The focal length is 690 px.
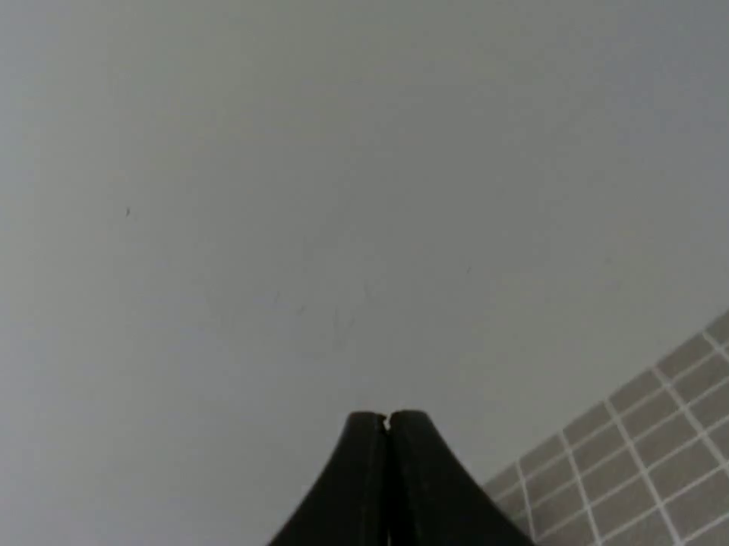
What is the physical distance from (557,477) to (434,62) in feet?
1.07

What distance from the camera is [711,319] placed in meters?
0.53

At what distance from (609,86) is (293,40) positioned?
208 mm

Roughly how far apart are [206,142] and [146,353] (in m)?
0.18

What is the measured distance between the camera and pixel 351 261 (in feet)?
1.65

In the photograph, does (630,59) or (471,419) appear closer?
(630,59)

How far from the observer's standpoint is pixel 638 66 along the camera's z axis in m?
0.45

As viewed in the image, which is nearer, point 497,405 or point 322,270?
point 322,270

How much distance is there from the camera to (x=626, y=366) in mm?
546

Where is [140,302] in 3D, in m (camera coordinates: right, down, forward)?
(-0.168, 0.022, 0.515)

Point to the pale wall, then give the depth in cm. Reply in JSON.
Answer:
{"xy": [244, 189], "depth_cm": 48.1}

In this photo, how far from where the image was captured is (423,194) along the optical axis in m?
0.48

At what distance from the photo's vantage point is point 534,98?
1.503 ft

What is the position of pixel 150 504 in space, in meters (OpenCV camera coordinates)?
(-0.186, 0.202, 0.597)

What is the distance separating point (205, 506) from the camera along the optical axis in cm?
60.0

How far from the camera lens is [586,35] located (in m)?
0.44

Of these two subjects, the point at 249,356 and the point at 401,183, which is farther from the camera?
the point at 249,356

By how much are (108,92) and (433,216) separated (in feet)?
0.76
